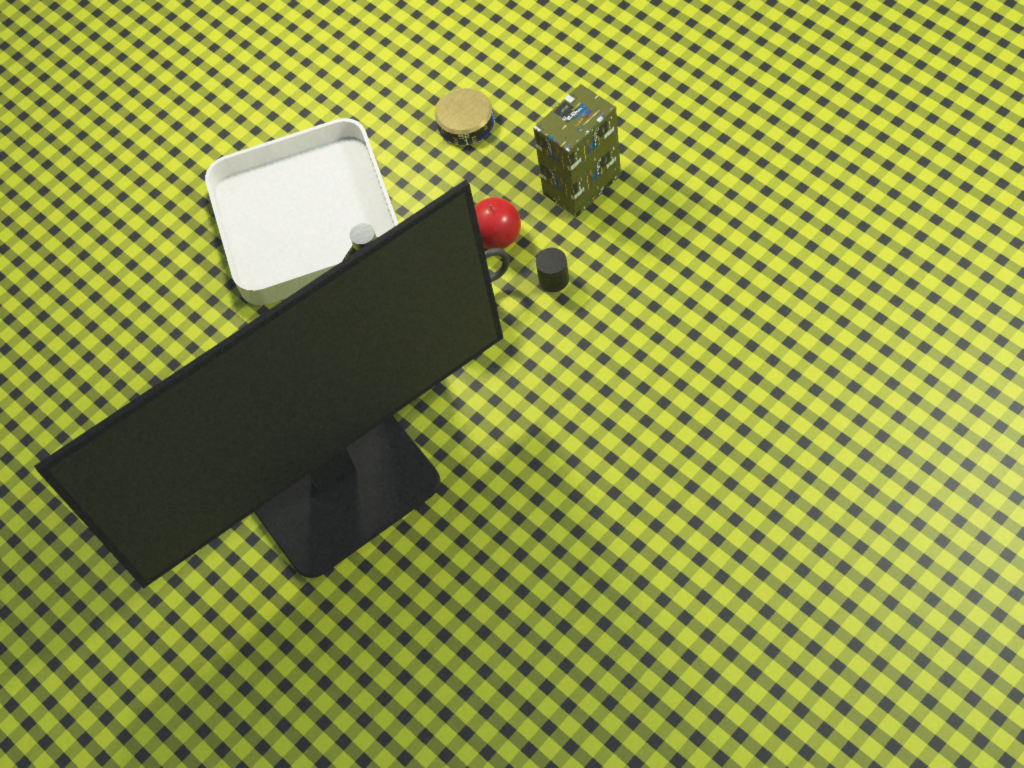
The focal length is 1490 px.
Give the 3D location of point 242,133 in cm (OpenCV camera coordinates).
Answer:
(-40.5, -37.6, 224.0)

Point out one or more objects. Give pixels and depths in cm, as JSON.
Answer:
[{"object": "monitor", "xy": [294, 410], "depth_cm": 172.5}, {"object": "tray", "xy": [296, 206], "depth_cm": 216.1}]

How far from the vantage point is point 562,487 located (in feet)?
6.259

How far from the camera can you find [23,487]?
1991mm

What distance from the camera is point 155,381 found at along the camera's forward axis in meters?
2.048

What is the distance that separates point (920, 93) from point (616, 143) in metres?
0.459

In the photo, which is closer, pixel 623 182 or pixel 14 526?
pixel 14 526

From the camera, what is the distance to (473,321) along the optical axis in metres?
1.835

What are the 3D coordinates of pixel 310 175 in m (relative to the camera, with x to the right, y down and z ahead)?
(-0.295, -0.306, 2.185)

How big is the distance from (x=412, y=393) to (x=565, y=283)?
11.96 inches

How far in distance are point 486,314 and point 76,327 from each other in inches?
25.17

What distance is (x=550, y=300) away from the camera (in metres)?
2.043

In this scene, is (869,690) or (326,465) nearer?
(869,690)

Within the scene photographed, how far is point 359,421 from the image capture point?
183.5 centimetres

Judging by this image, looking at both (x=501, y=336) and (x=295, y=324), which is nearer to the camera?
(x=295, y=324)

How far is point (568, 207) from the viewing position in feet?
6.877

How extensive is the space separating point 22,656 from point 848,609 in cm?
102.6

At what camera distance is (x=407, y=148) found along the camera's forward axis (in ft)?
7.198
